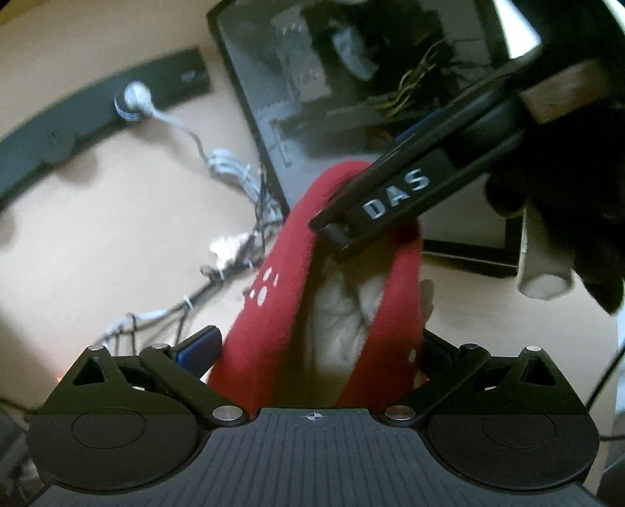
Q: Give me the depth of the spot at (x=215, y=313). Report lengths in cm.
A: 40.8cm
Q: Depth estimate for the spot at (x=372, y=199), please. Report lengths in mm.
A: 103mm
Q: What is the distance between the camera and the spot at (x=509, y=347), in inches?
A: 8.5in
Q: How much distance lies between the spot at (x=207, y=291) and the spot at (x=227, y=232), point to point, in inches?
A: 4.3in
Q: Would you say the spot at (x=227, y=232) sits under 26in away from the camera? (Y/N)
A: Y
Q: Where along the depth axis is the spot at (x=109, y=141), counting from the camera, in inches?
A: 12.3in
